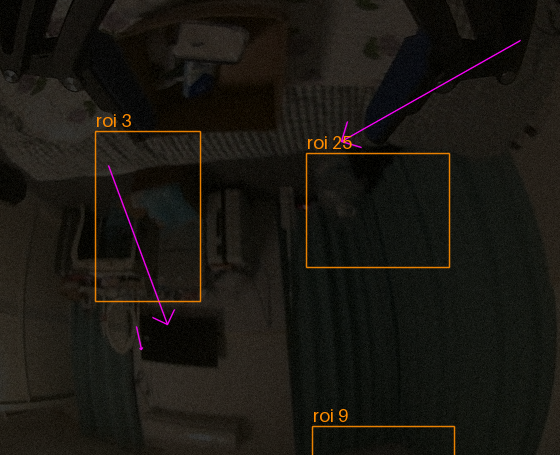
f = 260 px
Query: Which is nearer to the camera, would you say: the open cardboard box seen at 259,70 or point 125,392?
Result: The open cardboard box seen at 259,70
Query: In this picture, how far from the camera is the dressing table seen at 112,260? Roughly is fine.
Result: 1.8 meters
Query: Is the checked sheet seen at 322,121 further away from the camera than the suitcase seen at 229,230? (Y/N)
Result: N
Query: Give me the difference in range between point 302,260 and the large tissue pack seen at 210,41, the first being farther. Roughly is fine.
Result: 2.0 meters
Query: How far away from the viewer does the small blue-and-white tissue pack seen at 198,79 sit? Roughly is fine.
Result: 0.3 meters
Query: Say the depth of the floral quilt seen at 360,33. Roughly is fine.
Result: 0.3 meters
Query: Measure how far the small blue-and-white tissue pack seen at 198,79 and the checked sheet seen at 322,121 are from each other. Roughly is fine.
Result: 0.3 meters
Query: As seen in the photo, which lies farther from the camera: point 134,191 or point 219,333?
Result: Point 219,333
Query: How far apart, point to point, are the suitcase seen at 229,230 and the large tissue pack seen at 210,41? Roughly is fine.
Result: 1.6 meters
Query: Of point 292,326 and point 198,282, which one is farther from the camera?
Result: Point 292,326
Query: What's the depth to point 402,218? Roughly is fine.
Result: 1.7 meters
